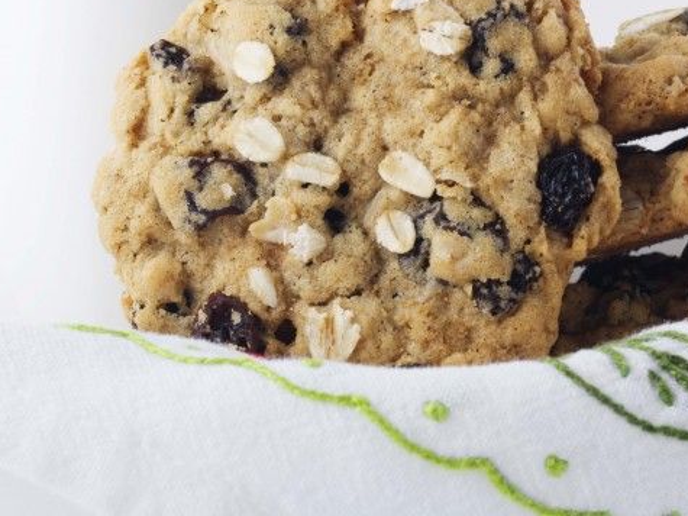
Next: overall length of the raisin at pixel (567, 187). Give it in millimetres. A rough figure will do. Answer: 12 mm
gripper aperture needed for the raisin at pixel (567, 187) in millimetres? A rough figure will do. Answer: 8 mm
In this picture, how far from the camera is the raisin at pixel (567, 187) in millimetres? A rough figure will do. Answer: 280 mm
